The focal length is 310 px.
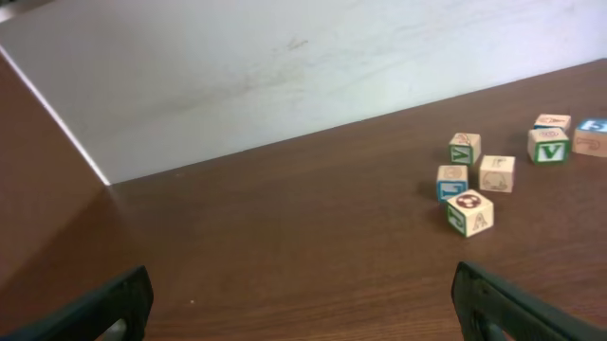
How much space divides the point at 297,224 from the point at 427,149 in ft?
0.746

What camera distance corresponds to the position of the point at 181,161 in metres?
0.687

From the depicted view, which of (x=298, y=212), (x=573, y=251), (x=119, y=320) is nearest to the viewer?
(x=119, y=320)

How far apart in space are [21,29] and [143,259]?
491mm

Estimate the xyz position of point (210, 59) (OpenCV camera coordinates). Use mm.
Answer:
(-175, -208, 568)

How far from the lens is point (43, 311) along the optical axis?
39.5 cm

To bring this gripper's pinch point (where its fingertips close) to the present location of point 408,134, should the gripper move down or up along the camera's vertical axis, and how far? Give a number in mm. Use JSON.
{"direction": "up", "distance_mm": 95}

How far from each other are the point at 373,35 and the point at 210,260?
0.450 m

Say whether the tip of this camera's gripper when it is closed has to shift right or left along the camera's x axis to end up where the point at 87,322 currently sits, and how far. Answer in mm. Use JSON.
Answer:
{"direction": "left", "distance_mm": 47}

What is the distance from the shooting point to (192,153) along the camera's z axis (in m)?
0.676

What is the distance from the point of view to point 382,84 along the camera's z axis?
58.3 cm

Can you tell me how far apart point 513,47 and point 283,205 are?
1.617ft

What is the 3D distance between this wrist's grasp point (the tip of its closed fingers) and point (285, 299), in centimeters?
22.8

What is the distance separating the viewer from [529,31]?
526 mm

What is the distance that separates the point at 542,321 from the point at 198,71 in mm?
614

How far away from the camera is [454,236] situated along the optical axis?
0.309 m

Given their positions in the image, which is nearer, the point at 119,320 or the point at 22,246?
the point at 119,320

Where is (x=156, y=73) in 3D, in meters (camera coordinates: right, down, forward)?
(-0.284, -0.187, 0.585)

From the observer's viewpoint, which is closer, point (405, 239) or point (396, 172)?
point (405, 239)

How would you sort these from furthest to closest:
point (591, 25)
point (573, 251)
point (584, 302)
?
point (591, 25) > point (573, 251) > point (584, 302)

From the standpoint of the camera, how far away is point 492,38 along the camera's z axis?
21.01 inches

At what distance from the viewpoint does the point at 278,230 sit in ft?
1.307

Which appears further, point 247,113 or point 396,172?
point 247,113

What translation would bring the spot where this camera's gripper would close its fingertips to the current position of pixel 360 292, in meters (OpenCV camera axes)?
(0.053, 0.079, 0.191)

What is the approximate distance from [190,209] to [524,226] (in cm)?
45.6

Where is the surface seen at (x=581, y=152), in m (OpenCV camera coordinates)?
(0.323, -0.021, 0.355)

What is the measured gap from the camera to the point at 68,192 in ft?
2.067
